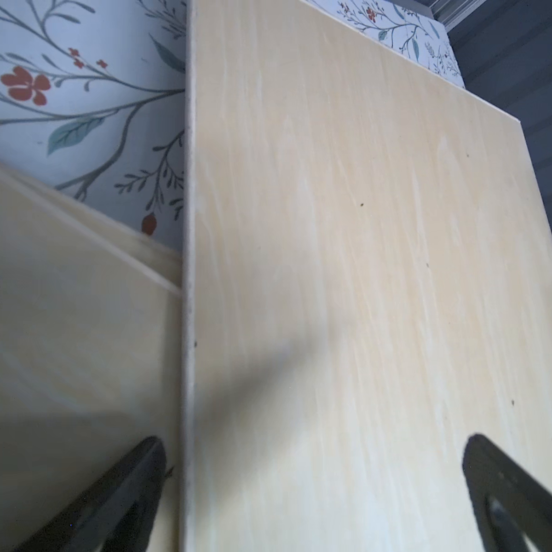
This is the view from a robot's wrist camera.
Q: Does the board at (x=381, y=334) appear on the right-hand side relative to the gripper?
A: yep
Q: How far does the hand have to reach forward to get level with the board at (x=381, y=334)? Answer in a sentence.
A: Along where the gripper points, the separation between its tips and the board at (x=381, y=334) is 63 mm.
